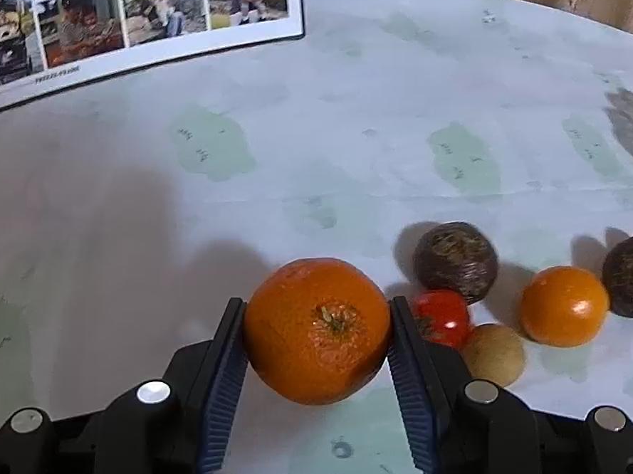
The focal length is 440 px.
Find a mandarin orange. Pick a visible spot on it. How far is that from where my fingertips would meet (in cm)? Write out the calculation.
Where the fingertips would meet: at (316, 311), depth ≈ 13.1 cm
Mandarin orange: at (317, 331), depth ≈ 9.8 cm
Forward = object depth - fingertip depth = 9.8 - 13.1 = -3.3 cm
Right of the fingertips ≈ 0.0 cm
Down from the fingertips ≈ -0.4 cm
Straight-line distance = √(forward² + right² + down²) = √((-3.3)² + 0.0² + (-0.4)²) = 3.3 cm
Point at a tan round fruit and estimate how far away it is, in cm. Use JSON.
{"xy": [495, 354], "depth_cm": 14.9}
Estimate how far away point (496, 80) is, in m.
0.34
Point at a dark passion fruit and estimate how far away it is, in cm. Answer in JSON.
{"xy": [456, 262], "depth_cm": 17.8}
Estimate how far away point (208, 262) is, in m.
0.19
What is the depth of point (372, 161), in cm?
24.9
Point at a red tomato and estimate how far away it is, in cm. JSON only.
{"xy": [441, 317], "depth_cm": 15.7}
